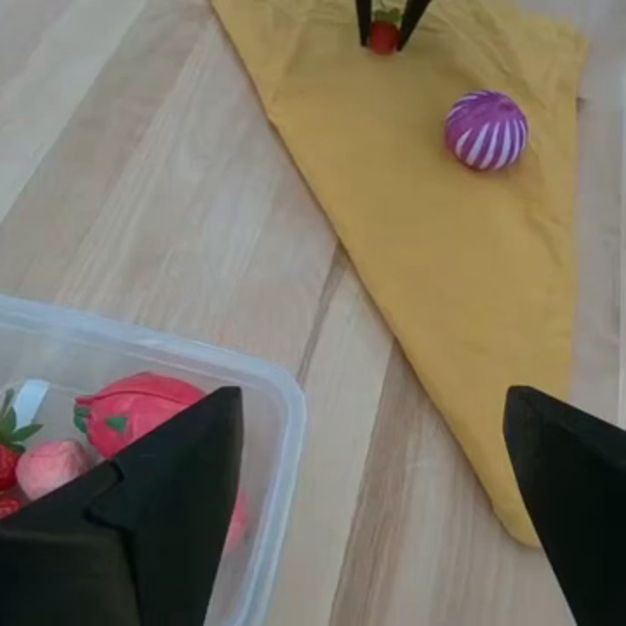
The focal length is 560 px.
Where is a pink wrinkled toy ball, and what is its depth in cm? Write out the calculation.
Location: (487, 124)
Edge pixels: (446, 130), (527, 130)
Span in the image = 527 − 446 = 81 px
Real span ≈ 5.3 cm
Depth = focal length × real span / span in the image = 560 × 5.3 / 81 = 36.6 cm
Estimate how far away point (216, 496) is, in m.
0.087
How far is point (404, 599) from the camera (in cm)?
26.5
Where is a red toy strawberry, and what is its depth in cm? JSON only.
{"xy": [383, 49], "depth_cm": 41.9}
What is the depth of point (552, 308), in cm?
34.9
